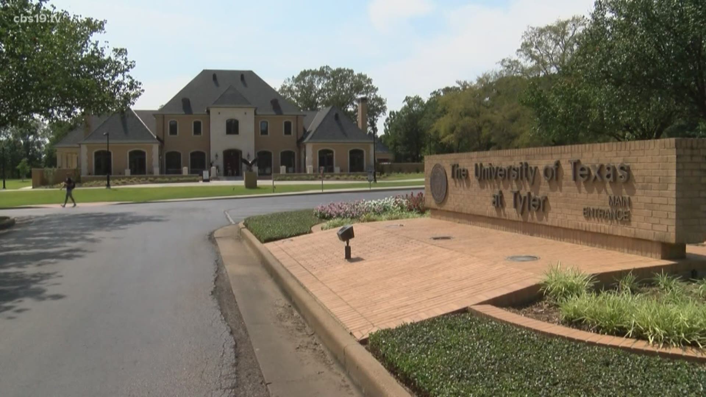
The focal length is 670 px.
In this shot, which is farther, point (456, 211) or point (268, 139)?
point (268, 139)

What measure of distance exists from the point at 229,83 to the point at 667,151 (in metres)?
68.5

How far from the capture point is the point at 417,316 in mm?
7137

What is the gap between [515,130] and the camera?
186 feet

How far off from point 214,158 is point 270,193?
94.6 feet

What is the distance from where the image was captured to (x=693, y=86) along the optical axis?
2353cm

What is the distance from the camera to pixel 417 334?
6.28m

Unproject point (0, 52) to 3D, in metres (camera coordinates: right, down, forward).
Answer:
(-11.96, -4.94, 22.66)

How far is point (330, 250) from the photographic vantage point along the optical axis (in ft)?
41.5

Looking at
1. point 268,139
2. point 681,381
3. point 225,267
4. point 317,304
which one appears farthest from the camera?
point 268,139

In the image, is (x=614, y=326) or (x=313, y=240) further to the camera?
(x=313, y=240)

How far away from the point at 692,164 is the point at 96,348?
744 centimetres

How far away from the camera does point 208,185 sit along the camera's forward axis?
53.7 meters

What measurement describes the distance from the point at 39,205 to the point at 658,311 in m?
36.9

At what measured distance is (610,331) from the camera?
605 cm

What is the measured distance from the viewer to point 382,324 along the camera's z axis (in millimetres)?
7078

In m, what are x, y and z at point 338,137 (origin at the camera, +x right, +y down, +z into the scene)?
(-1.53, -6.41, 70.44)

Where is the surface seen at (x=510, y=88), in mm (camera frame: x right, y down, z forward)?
(13433, -9420, 56969)

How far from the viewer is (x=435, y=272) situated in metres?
9.11

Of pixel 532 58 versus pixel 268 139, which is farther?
pixel 268 139

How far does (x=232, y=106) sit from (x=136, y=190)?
20.2 m

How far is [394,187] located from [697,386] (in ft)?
139

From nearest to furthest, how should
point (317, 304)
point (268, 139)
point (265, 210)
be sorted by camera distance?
point (317, 304) < point (265, 210) < point (268, 139)
